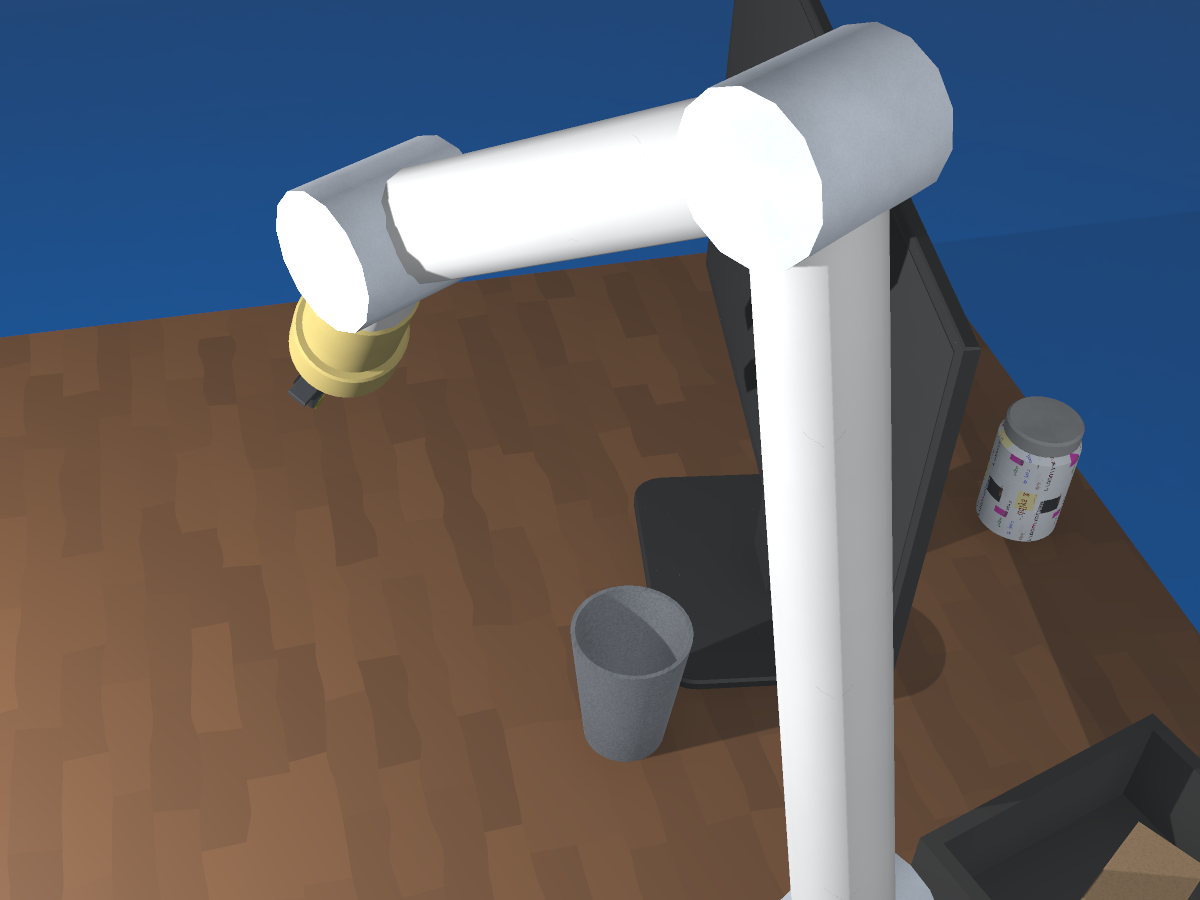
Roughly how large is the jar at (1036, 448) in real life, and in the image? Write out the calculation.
Physical size ≈ 11.9 cm
Edges: (1007, 538), (1053, 399)
Size in pixels = sqrt((1053 - 1007)^2 + (538 - 399)^2) = 146 px
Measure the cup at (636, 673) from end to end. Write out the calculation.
Physical size ≈ 12.1 cm
Edges: (625, 586), (648, 755)
Size in pixels = sqrt((648 - 625)^2 + (755 - 586)^2) = 171 px
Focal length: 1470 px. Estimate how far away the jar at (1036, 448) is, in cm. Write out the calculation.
Distance from the camera = focal length * physical size / size in pixels = 1470 * 11.9 / 146 = 119.8 cm
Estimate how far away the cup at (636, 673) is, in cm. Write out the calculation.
Distance from the camera = focal length * physical size / size in pixels = 1470 * 12.1 / 171 = 104.0 cm
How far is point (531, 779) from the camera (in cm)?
100.9
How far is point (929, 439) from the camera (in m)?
0.699
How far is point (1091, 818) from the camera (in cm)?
100.1
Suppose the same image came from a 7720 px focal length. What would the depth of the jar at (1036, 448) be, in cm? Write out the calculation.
Distance from the camera = focal length * physical size / size in pixels = 7720 * 11.9 / 146 = 629.2 cm
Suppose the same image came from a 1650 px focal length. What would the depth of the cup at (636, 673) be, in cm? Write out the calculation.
Distance from the camera = focal length * physical size / size in pixels = 1650 * 12.1 / 171 = 116.8 cm
